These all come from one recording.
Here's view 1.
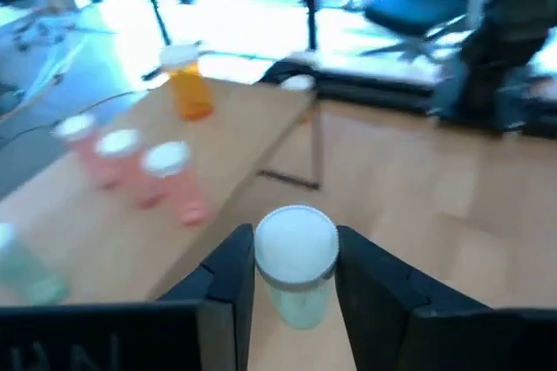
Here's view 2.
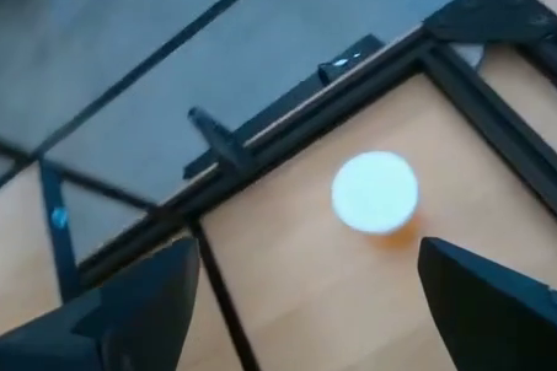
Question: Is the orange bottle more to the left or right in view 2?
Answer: right

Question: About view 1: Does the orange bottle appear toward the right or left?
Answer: left

